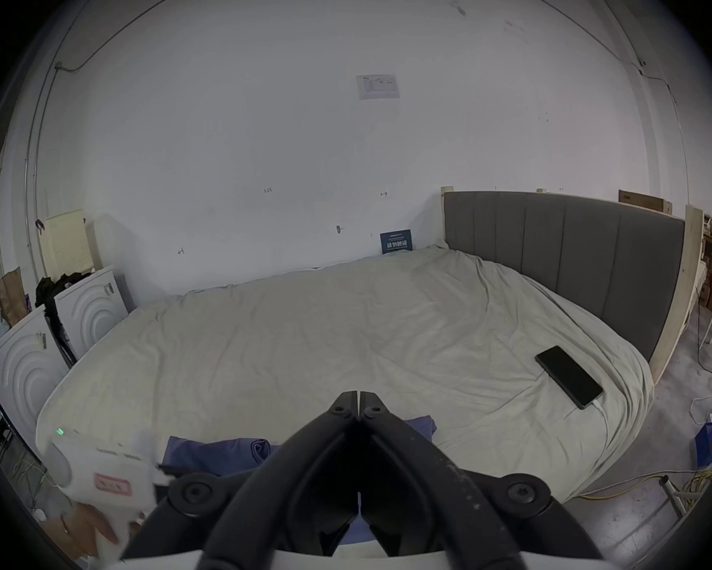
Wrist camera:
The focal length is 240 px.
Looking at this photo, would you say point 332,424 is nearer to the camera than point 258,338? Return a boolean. True
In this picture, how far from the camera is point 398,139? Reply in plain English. Measured from the camera, point 398,139 is 110.1 cm away.
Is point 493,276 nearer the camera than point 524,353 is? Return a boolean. False
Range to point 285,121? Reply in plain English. From the viewpoint of this photo, point 285,121 is 101.0 cm away.
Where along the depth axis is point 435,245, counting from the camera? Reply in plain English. The camera sees point 435,245 at a depth of 123.2 cm.
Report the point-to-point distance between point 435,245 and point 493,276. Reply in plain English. As the crow flies, point 435,245 to point 493,276 is 58.5 cm.
